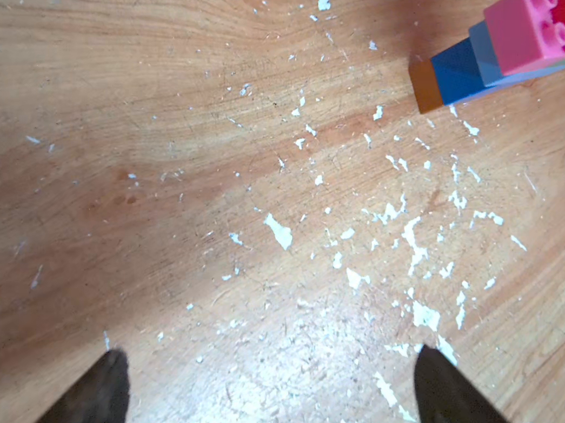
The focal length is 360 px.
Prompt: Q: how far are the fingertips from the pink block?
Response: 17.0 cm

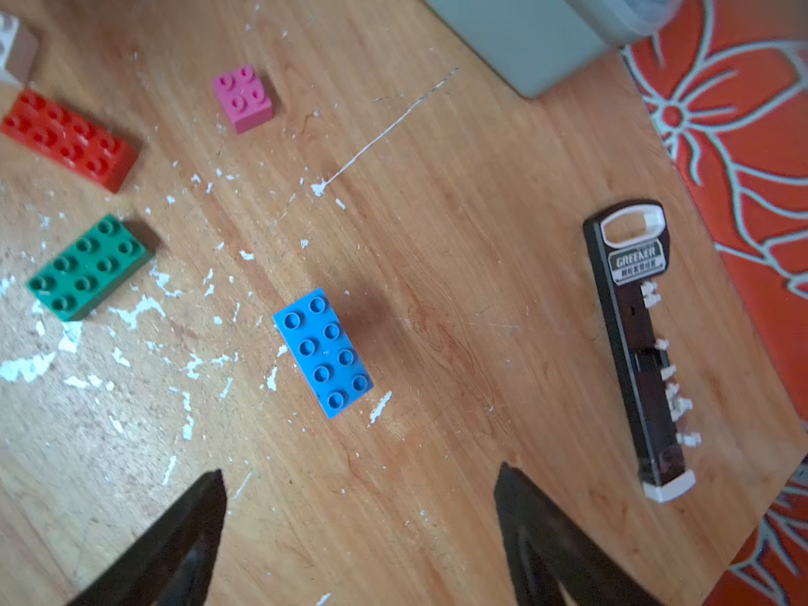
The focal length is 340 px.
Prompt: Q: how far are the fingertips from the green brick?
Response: 22.2 cm

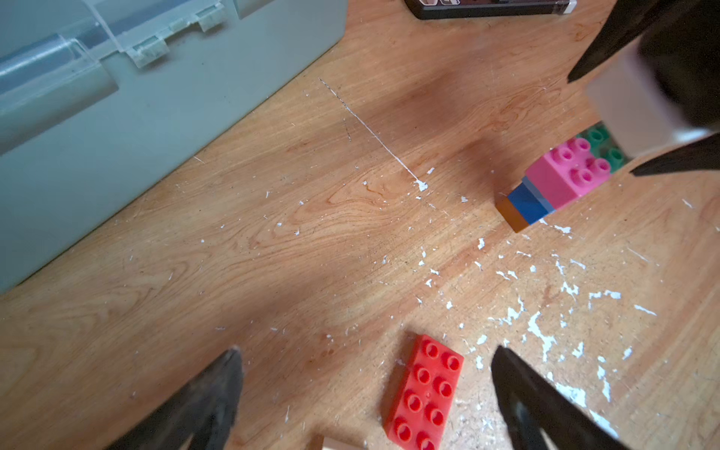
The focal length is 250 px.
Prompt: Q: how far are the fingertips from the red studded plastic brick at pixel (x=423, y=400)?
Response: 10.5 cm

